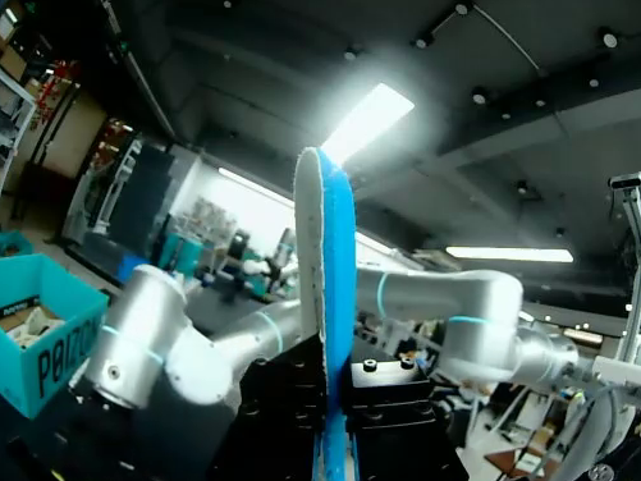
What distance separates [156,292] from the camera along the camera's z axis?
0.329 meters

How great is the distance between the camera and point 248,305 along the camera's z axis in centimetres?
223.3

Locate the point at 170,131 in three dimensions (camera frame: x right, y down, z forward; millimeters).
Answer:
(-2698, -1940, 4024)

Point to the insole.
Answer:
(338, 271)

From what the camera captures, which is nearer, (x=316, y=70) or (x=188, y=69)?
(x=316, y=70)

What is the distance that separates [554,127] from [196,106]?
4913mm

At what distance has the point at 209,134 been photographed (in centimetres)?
454.7

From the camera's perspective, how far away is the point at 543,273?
370.6 cm

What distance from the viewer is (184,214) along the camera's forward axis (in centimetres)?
448.3

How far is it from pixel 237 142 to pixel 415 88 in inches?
138.59

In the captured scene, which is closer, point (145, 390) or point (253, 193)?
point (145, 390)

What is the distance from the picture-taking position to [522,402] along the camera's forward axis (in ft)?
7.553

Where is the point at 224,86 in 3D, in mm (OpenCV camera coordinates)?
(-1327, -2082, 3082)

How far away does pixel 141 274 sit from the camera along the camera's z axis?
0.330m

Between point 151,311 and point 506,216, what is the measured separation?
371.0 cm

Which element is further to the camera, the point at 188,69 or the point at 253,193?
the point at 253,193

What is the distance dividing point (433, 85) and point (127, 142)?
168.16 inches

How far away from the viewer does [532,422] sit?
7.450ft
